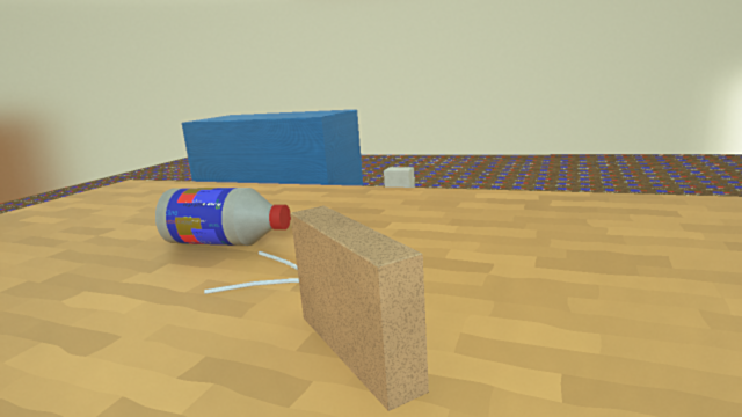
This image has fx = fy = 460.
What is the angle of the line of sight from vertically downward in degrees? Approximately 74°
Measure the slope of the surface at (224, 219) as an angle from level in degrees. Approximately 78°
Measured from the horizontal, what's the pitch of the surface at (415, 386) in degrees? Approximately 90°
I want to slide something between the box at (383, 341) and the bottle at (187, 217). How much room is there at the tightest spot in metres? Approximately 0.17 metres
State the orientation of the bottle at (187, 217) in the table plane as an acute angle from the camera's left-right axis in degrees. Approximately 15°
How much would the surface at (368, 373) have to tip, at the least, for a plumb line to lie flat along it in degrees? Approximately 0°
